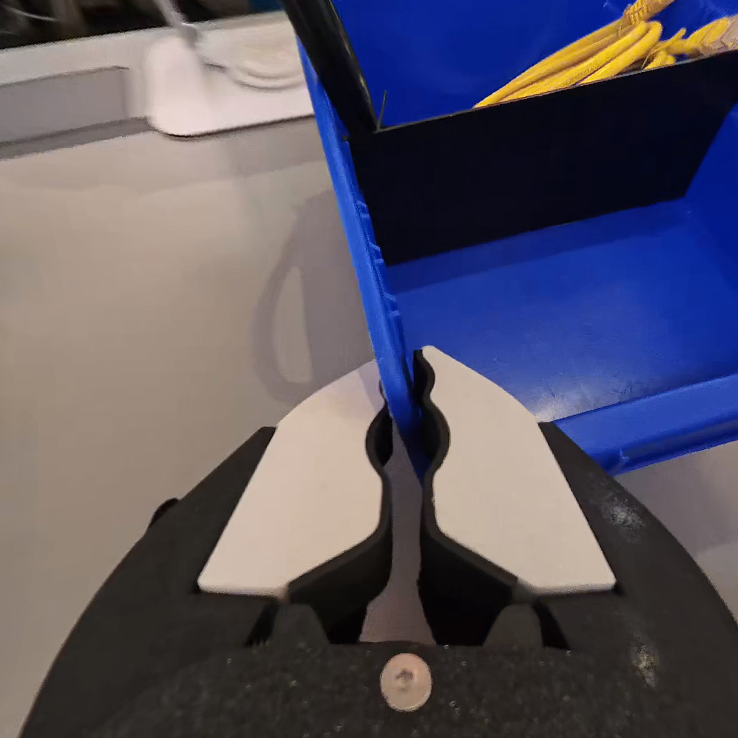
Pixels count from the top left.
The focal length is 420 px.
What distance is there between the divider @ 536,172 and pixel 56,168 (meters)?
0.369

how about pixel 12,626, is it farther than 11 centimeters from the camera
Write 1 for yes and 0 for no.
1

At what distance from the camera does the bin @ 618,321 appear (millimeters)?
204

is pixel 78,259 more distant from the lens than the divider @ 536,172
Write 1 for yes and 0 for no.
1

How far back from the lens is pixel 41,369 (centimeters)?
27.2

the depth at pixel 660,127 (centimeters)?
19.7

